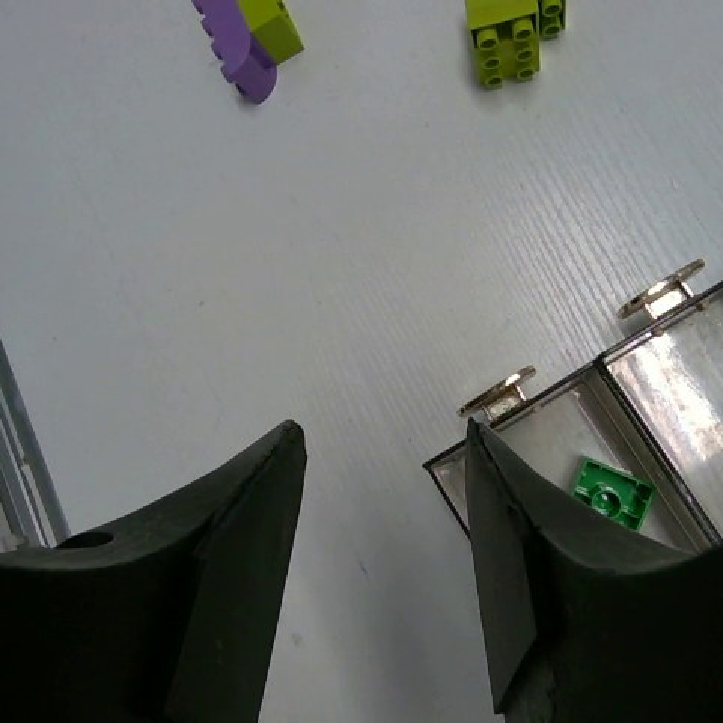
If the yellow-green lego seen at (514,33) tows the purple lego seen at (235,36) behind it, which way is the pair heading in the image, left or right? Answer in JSON. -> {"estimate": "right"}
If the robot grabbed the yellow-green lego seen at (514,33) when it meant to grab the purple lego seen at (235,36), did it err to the left or right? Answer in JSON. -> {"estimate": "right"}
